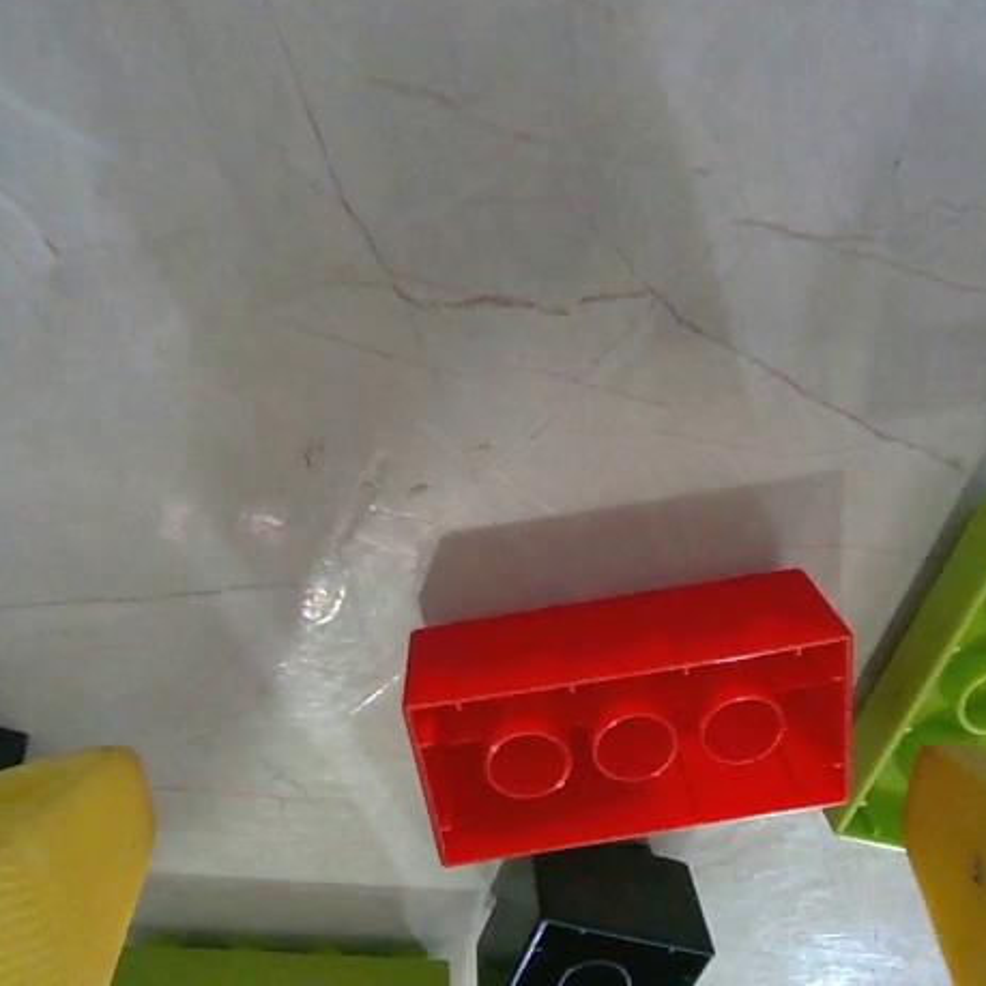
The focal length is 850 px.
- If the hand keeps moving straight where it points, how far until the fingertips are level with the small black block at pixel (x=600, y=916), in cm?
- Roughly 2.4 centimetres ahead of the tips.
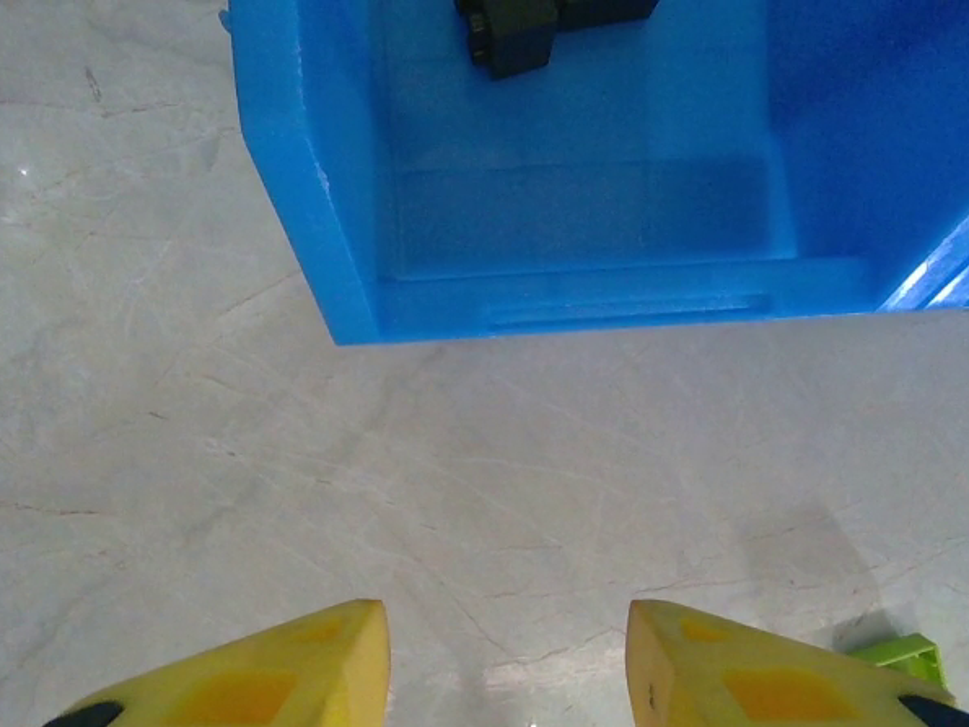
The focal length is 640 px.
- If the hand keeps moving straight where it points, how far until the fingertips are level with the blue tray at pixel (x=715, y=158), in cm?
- Roughly 15.7 centimetres ahead of the tips.
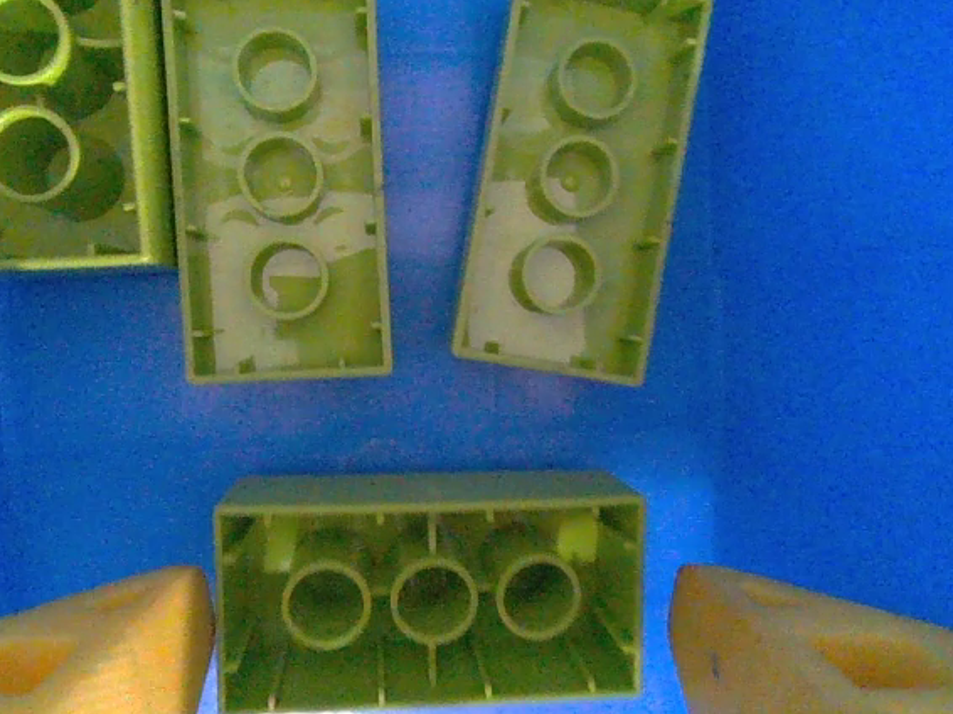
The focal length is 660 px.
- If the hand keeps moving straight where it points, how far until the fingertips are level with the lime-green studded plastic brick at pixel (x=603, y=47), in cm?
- Roughly 4.9 centimetres ahead of the tips.
